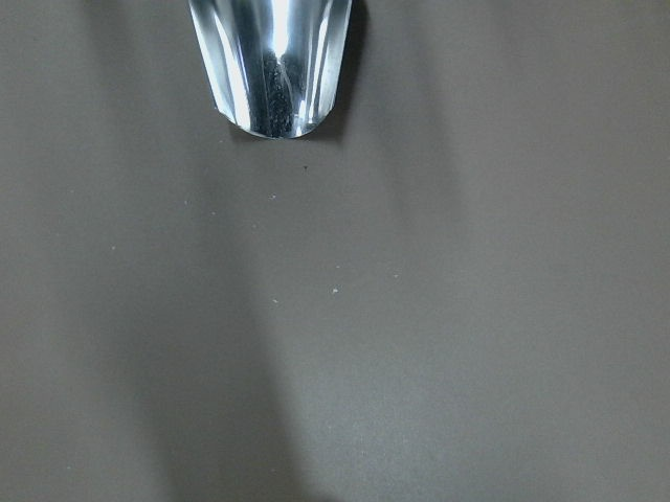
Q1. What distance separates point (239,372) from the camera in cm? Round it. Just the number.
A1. 31

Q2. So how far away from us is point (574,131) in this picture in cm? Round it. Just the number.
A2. 30

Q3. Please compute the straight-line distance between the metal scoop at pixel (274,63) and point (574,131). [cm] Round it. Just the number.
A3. 19

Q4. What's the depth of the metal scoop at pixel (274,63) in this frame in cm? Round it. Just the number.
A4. 28

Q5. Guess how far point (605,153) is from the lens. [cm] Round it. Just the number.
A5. 30

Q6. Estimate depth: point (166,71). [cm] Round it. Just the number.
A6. 30

